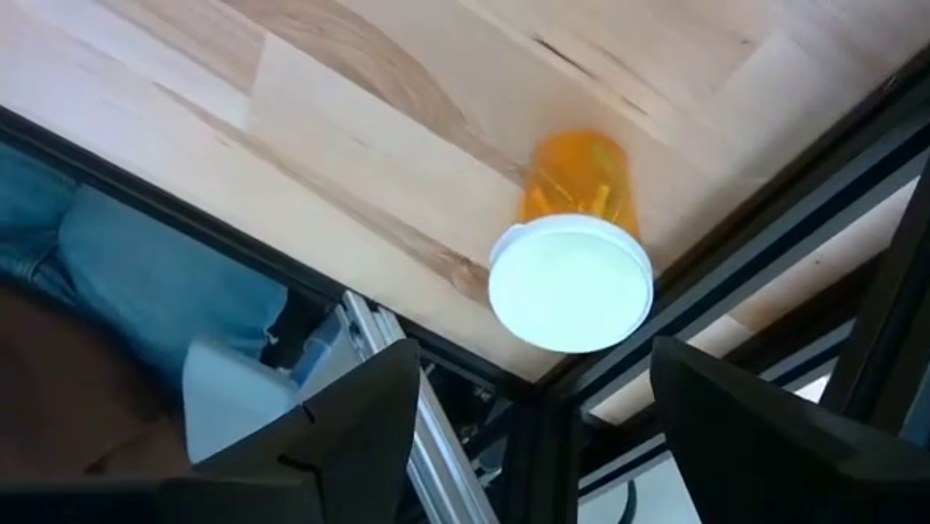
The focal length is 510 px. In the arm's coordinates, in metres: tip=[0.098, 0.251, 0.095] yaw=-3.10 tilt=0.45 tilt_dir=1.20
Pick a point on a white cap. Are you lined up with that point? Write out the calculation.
White cap: pixel (573, 275)
Where the gripper would land: (564, 252)
Offset right in the image ≈ 0.004 m
Offset up in the image ≈ -0.007 m
Image right, in the arm's axes = (cos(yaw), sin(yaw)) = (cos(-3.10), sin(-3.10)) = (-0.999, -0.042)
Image up, in the arm's axes = (-sin(yaw), cos(yaw)) = (0.042, -0.999)
Move = offset right × image right + offset up × image up = 0.004 × (-0.999, -0.042) + (-0.007) × (0.042, -0.999) = (-0.004, 0.007) m
New position = tip + move = (0.098, 0.251) + (-0.004, 0.007) = (0.094, 0.258) m
Length of the move = √((-0.004)² + 0.007²) = 0.008 m
Lined up (within 0.02 m)? 0.008 < 0.02, so yes
